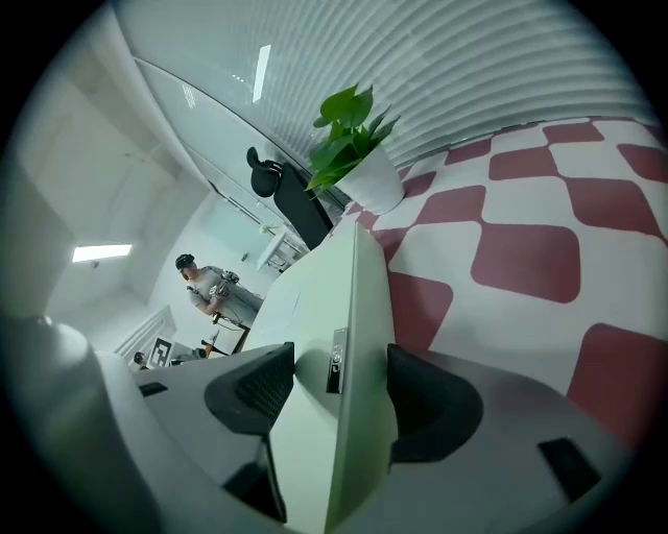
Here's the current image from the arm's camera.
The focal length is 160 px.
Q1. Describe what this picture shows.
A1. A tilted fisheye view of a bright white room shows a gripper around a pale box-like object, beside a checkered surface and a green potted plant, with people in the background.

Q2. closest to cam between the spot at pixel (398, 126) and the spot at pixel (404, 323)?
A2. spot at pixel (404, 323)

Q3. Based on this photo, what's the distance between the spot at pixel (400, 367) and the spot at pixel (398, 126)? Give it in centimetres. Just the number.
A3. 44.6

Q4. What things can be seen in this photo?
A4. There is a potted plant, a red and white checkered surface, a black chair, a pale box-like object with a metal fitting, people in the background, a ceiling light and black gripper fingers.

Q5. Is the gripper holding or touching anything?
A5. Its two black fingers are on either side of a pale panel with a metal fitting, but it isn't clear whether they are touching it.

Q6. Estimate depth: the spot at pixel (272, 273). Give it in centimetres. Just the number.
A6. 358.4

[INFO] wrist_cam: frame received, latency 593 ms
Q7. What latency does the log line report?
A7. 593 ms

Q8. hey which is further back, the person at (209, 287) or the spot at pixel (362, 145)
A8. person at (209, 287)

